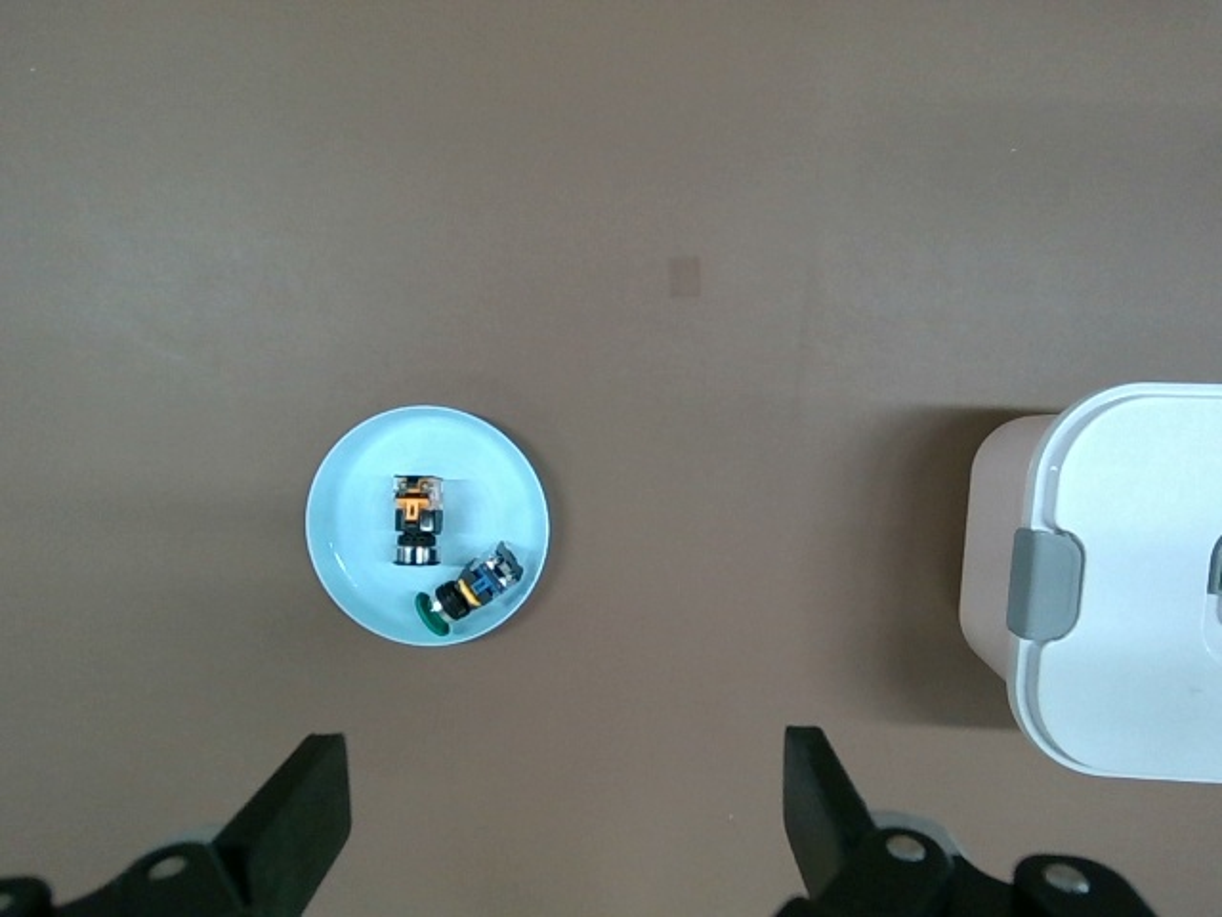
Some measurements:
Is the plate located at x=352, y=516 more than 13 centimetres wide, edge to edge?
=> Yes
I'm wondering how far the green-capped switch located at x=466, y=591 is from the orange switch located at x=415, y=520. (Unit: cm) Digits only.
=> 6.4
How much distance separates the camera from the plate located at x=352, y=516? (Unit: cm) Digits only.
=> 57.8
